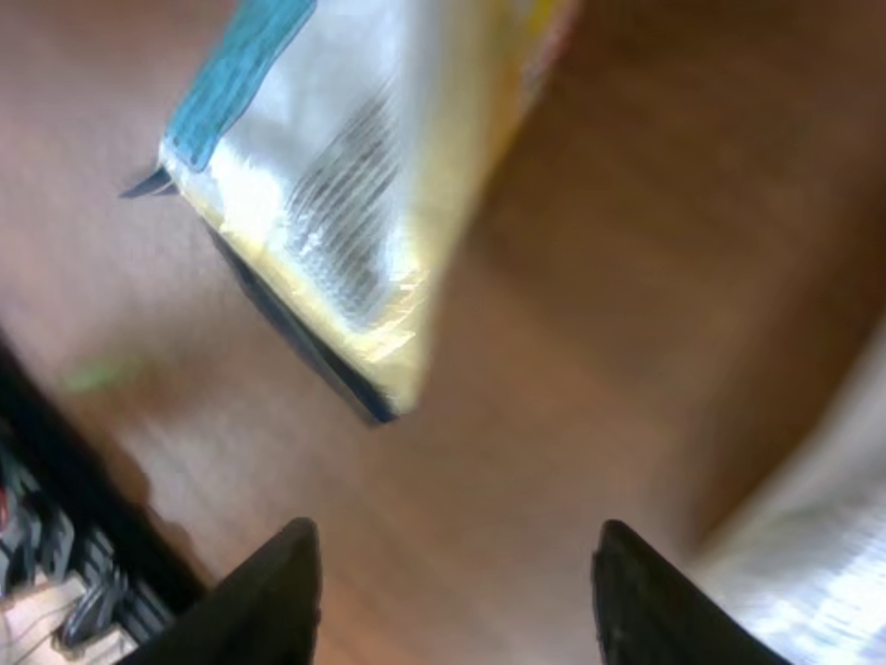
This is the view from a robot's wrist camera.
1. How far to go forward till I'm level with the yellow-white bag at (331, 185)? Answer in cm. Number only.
8.9
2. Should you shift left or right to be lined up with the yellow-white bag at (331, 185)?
left
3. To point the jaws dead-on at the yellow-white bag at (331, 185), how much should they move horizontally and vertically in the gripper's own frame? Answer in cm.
3.3 left / 4.0 up
